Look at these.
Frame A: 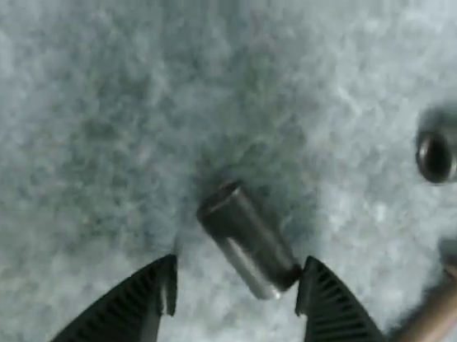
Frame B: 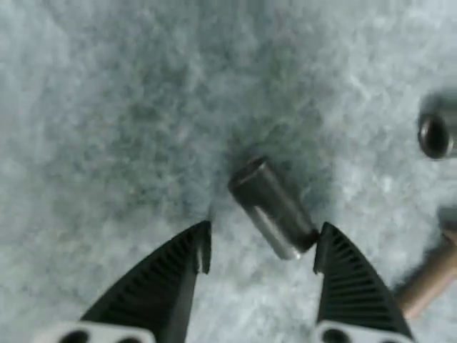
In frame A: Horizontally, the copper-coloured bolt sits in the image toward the right.
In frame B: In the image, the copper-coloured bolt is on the right.
